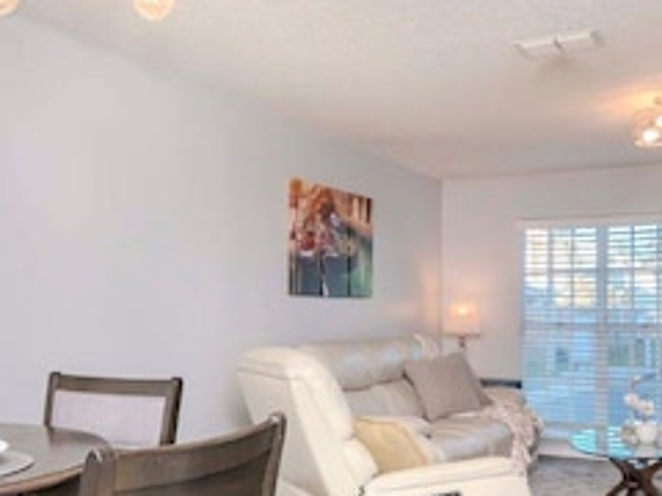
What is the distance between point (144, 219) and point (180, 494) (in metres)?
2.85

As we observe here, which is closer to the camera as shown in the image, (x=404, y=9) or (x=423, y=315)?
(x=404, y=9)

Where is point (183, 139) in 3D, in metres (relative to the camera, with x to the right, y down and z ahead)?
(-0.74, -0.53, 4.19)

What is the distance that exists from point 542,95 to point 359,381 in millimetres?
1870

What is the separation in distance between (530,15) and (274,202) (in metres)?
1.97

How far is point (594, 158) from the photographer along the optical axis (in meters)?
6.60

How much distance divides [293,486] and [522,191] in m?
4.38

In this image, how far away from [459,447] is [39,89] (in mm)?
2910

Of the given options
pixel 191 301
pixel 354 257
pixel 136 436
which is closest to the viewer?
pixel 136 436

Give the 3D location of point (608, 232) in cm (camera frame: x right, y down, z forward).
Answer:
(217, -10, 708)

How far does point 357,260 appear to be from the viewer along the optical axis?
596 cm

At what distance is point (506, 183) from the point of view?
7.45m

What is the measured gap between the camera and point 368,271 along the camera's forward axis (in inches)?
242

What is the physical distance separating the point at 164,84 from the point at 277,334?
1.63 m

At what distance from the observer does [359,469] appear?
11.0ft

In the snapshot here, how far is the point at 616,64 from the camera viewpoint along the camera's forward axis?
4.11m

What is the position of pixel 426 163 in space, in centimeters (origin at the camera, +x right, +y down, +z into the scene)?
(71, -64, 675)

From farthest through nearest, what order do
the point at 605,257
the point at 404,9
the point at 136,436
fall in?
the point at 605,257 → the point at 404,9 → the point at 136,436

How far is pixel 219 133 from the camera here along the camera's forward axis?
4473 mm

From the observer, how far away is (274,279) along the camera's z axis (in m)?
4.92

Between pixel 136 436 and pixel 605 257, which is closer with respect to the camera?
pixel 136 436

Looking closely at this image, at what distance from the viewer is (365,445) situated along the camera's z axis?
3.55 metres

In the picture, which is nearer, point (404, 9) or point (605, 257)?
point (404, 9)
